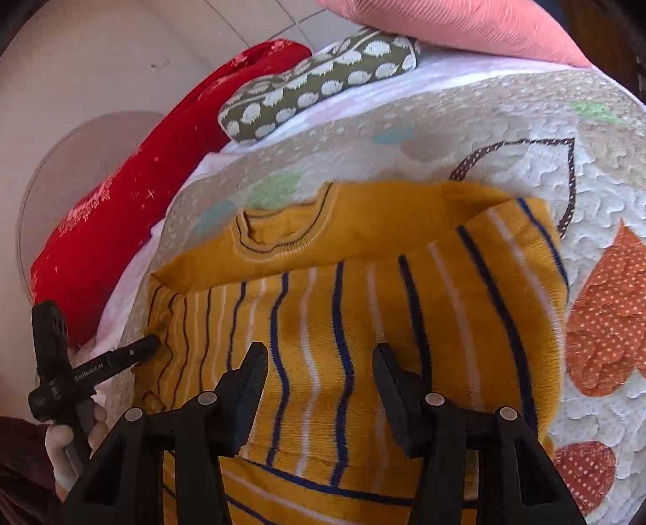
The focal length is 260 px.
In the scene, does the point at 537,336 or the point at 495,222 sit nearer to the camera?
the point at 537,336

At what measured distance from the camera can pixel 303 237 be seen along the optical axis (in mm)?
217

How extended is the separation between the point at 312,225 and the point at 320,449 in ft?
0.545

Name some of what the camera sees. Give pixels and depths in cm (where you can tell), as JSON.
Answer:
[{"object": "olive hedgehog-print cushion", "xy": [316, 89], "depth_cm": 38.8}, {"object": "mustard sweater", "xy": [366, 216], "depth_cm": 18.9}, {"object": "quilted blanket", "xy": [536, 114]}, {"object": "pink corduroy pillow", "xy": [451, 17]}, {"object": "red pillow", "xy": [132, 199], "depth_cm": 49.5}]

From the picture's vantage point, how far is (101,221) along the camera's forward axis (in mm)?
462

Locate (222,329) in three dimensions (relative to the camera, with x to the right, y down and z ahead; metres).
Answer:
(-0.079, 0.052, 0.189)

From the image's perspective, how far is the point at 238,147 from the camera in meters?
0.505

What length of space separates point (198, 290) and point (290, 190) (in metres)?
0.154

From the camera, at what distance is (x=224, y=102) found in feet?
1.933

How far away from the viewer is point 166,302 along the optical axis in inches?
10.61

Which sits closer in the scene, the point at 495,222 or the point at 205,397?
the point at 205,397

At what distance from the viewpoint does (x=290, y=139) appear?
363mm

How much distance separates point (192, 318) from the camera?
8.79 inches

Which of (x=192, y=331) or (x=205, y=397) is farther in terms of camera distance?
(x=192, y=331)

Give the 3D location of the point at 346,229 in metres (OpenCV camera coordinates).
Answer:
(0.018, -0.025, 0.195)

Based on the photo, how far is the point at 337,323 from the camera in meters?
0.143

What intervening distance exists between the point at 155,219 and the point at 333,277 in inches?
23.55

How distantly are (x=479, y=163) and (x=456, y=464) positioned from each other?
0.203 m
